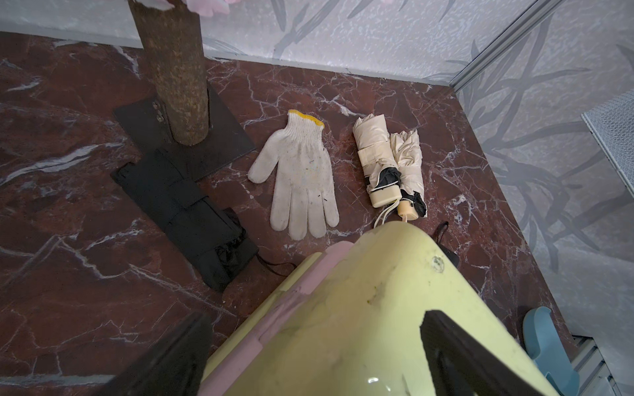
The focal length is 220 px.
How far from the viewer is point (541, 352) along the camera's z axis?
0.419 meters

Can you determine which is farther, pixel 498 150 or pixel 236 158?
pixel 498 150

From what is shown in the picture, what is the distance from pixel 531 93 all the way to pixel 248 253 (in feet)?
2.609

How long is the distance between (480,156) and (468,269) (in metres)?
0.328

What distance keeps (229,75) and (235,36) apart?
79 mm

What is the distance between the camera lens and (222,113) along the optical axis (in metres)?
0.370

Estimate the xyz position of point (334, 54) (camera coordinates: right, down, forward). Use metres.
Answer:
(0.045, -0.311, 0.518)

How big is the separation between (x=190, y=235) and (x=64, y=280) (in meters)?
0.136

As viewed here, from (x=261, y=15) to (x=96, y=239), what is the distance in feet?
1.356

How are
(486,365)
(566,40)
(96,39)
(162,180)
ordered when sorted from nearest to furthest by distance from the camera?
(486,365) → (162,180) → (96,39) → (566,40)

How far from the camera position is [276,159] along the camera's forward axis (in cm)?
37.6

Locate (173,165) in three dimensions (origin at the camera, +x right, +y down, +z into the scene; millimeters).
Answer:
(-175, -36, 274)

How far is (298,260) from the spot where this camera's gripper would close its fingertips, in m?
0.249

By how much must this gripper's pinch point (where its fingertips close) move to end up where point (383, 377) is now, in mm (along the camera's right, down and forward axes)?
(33, 32, 13)

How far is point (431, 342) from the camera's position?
0.288ft

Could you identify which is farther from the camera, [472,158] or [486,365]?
[472,158]

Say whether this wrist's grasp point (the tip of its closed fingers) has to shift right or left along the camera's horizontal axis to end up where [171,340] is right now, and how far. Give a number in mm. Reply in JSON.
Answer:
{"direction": "left", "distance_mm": 49}

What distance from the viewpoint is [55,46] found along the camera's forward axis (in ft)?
1.027

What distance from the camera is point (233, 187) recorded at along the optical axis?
0.340m

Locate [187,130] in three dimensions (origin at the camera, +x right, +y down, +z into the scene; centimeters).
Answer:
(-17.4, -8.5, 30.1)

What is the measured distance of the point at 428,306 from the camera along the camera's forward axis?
0.440ft

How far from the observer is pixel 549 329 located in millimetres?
478

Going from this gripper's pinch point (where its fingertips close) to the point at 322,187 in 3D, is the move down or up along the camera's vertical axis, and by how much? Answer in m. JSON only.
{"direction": "up", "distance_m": 0.066}

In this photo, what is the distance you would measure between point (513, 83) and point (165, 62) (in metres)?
0.826

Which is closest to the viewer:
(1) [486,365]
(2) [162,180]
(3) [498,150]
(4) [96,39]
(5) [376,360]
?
(1) [486,365]

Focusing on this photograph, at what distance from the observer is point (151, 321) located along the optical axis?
0.836 feet

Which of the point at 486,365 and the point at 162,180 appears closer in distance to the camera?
the point at 486,365
